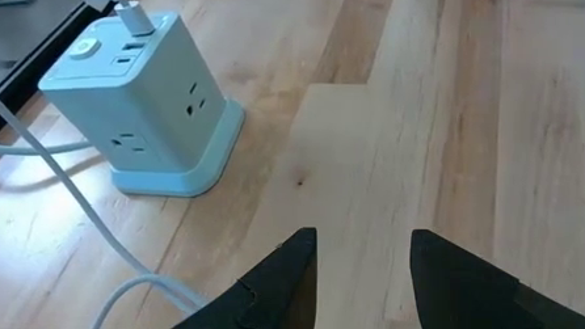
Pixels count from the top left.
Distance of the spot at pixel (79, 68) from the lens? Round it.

Looks like 24cm.

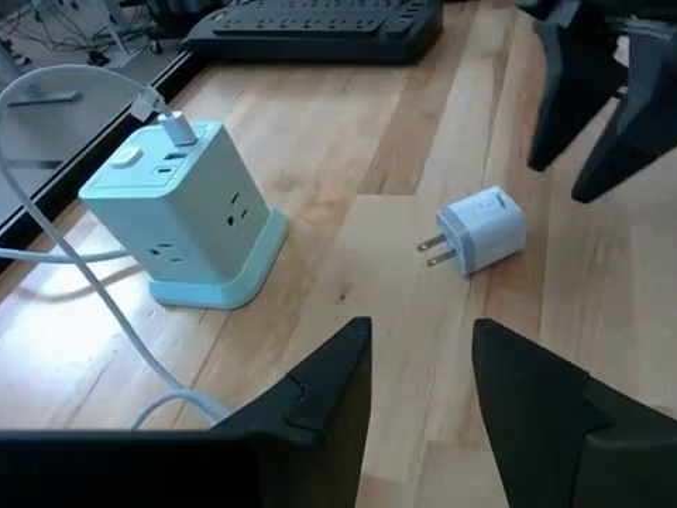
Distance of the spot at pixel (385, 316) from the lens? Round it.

Looks like 25cm.

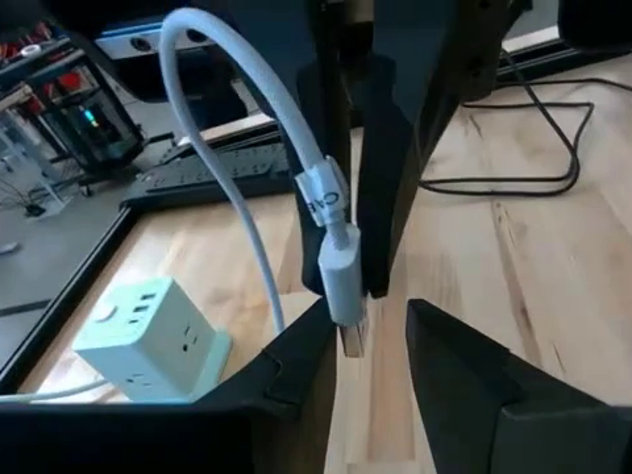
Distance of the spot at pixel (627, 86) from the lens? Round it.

Looks like 48cm.

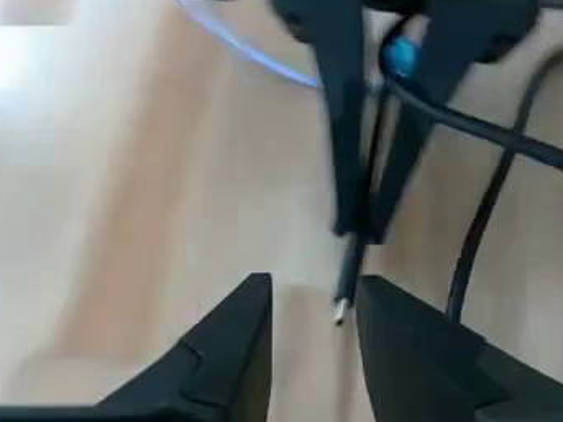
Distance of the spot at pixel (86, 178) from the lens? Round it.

Looks like 23cm.

